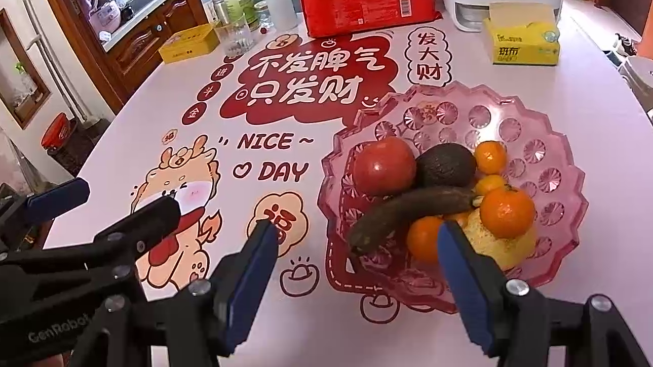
[request] With x increasing rightward, is the step dx from the yellow tissue box @ column 197, row 41 to the image centre positive?
[reply] yes
[request] After a top-bottom mirror of this image, would the dark avocado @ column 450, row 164 sit in the left or right half?
[reply] right
[request] Would someone who claims the dark avocado lies right of the image centre be mistaken?
[reply] no
